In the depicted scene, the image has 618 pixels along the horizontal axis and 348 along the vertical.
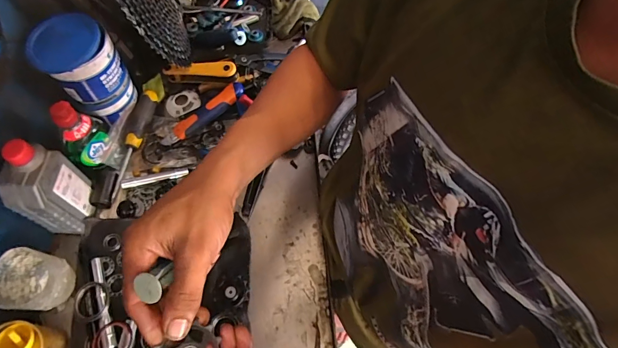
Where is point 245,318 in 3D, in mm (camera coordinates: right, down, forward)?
(-90, 199, 498)

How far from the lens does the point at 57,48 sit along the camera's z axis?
1.460 feet

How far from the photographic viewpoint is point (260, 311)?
50.8cm

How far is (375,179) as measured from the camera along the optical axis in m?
0.333

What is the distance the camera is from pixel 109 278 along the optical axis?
507 millimetres

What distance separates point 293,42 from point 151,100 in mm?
298

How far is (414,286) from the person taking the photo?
348 millimetres

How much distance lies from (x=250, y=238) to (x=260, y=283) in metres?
0.069

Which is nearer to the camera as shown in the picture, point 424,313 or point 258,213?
point 424,313

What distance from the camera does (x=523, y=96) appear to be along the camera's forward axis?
0.623ft

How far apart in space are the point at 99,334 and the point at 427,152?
18.70 inches

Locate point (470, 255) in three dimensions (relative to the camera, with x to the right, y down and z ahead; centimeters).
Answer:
(11.2, 5.7, 26.7)

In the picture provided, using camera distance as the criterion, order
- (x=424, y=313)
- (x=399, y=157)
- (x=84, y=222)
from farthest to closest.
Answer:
(x=84, y=222) > (x=424, y=313) > (x=399, y=157)

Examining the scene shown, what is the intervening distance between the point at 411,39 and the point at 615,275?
168 millimetres

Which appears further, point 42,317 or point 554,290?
point 42,317

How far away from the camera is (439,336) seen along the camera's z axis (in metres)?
0.315

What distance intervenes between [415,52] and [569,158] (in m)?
0.107

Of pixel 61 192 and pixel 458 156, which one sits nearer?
pixel 458 156

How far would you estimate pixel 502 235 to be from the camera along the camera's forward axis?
23.6 centimetres

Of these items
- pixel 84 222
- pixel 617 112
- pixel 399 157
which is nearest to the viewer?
pixel 617 112

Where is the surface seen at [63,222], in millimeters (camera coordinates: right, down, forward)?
(-350, 69, 480)

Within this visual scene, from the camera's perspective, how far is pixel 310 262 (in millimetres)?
546

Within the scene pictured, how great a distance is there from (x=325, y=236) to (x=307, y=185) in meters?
0.118
